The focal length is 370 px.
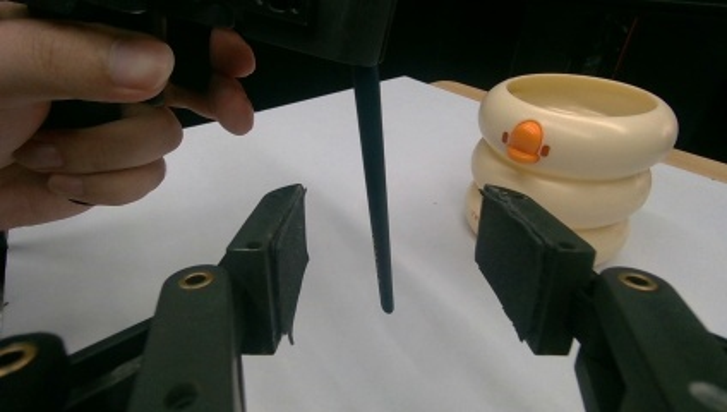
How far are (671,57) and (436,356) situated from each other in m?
1.720

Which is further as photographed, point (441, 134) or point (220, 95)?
point (441, 134)

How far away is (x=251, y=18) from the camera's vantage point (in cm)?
10.7

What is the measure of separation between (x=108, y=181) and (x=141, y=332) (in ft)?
0.354

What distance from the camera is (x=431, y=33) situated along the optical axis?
1.364m

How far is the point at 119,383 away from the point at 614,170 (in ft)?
0.704

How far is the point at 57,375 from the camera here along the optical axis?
5.4 cm

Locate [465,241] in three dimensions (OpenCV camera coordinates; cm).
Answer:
(7.1, 2.5, 25.9)

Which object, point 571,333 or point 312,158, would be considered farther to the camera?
point 312,158

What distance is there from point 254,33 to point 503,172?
0.158 m

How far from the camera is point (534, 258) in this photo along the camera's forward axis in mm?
77

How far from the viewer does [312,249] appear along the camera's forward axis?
0.831ft

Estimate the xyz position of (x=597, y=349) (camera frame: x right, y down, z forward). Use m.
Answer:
(0.042, 0.026, 0.066)

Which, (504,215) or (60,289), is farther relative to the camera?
(60,289)

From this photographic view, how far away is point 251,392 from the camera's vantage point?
17.1 centimetres

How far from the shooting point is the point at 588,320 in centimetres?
6.9

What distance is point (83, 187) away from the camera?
144 millimetres

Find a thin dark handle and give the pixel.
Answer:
(374, 198)
